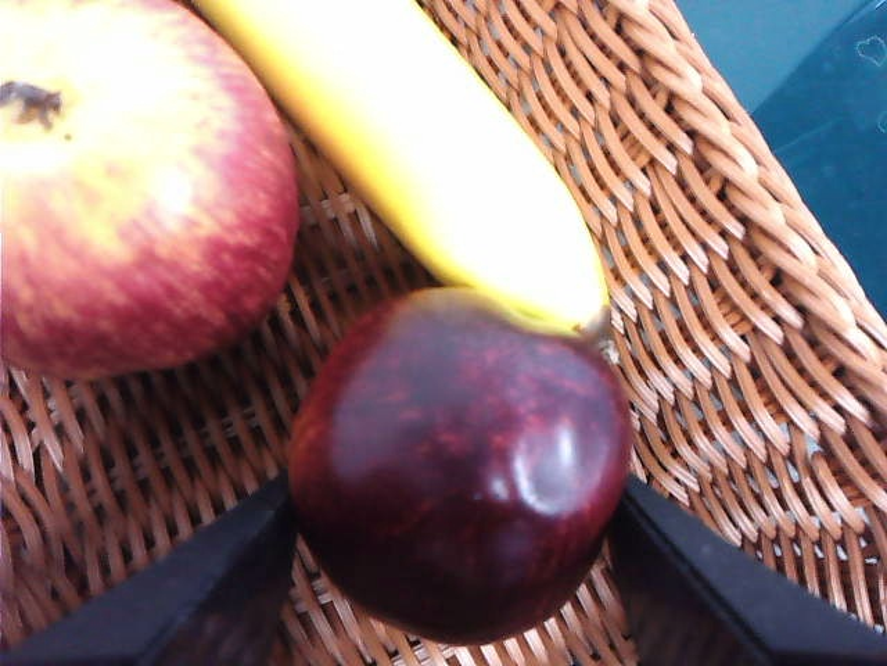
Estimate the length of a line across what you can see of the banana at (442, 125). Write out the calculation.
Actual size: about 3.7 cm
Endpoints: (361, 195), (487, 87)
Size in the image = sqrt((487 - 361)^2 + (195 - 87)^2) = 166 px
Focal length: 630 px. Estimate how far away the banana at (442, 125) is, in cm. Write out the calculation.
Distance from the camera = focal length * actual size / size in the image = 630 * 3.7 / 166 = 14.0 cm
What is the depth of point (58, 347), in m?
0.103
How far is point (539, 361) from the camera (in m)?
0.098
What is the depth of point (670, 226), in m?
0.136
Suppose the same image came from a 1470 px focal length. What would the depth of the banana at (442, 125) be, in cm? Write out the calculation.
Distance from the camera = focal length * actual size / size in the image = 1470 * 3.7 / 166 = 32.8 cm
